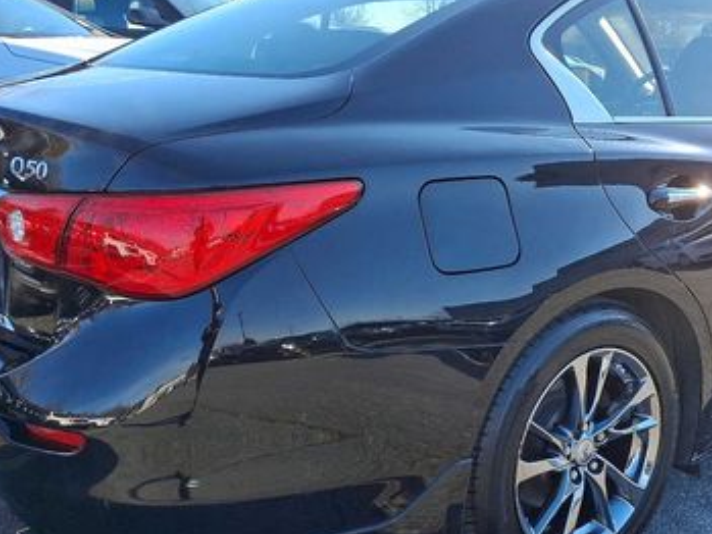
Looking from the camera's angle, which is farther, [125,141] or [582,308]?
[582,308]

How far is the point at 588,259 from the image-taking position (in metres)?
2.26

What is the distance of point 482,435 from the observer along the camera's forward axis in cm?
217

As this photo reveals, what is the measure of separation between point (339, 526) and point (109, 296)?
66cm

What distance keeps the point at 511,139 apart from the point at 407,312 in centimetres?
51

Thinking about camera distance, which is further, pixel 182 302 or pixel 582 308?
pixel 582 308

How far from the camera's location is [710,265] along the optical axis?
2.57m

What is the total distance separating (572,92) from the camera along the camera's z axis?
8.07 ft

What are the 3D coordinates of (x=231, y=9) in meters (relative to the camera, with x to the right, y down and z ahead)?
(-0.37, -0.78, 3.15)

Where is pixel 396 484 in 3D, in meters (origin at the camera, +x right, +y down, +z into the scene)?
(0.09, 0.45, 2.08)

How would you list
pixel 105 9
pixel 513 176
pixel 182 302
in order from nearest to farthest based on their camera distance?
pixel 182 302 < pixel 513 176 < pixel 105 9

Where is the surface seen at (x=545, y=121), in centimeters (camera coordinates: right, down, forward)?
(45, -34, 235)

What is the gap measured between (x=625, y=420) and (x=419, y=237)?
90cm

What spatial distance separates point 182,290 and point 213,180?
21 centimetres

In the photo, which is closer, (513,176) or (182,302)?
(182,302)

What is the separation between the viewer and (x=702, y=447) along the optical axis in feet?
9.05

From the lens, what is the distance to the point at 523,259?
7.08ft

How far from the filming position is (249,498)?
195cm

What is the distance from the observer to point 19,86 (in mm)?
2500

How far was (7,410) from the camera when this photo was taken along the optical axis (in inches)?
78.2

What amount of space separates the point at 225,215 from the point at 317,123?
32 cm

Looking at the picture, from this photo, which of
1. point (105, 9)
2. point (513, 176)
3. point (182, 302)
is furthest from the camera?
point (105, 9)

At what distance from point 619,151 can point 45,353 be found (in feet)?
4.51
